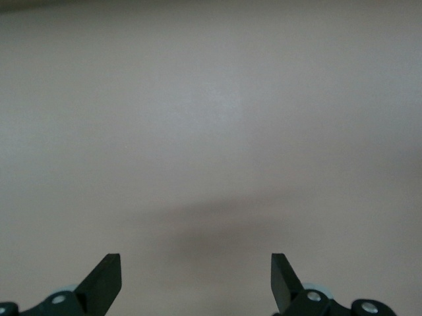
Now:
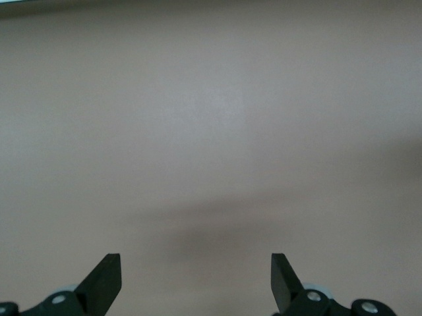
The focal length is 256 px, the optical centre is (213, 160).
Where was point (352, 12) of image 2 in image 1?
[350, 0]
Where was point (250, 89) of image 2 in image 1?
[247, 80]
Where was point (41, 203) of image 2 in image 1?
[36, 200]
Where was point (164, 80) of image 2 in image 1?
[159, 73]
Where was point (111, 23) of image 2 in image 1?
[103, 15]
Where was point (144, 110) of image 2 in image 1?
[139, 104]
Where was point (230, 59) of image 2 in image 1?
[226, 50]
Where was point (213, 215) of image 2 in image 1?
[211, 210]
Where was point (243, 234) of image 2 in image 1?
[242, 228]
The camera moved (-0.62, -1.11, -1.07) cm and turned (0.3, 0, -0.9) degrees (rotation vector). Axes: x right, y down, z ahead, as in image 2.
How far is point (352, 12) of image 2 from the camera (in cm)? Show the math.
Match in image 1: (350, 0)
Lens distortion: small
Without the rotation = (350, 0) rotated by (-0.3, 0, 0.9) degrees = (352, 4)
Shift in y = 4 - 12 = -8 px, too small to triangulate
Depth: about 56.6 cm
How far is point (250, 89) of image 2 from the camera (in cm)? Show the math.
Match in image 1: (247, 80)
Lens distortion: small
Without the rotation = (247, 80) rotated by (-0.3, 0, 0.9) degrees = (248, 82)
Shift in y = 82 - 89 = -7 px, too small to triangulate
Depth: about 57.6 cm
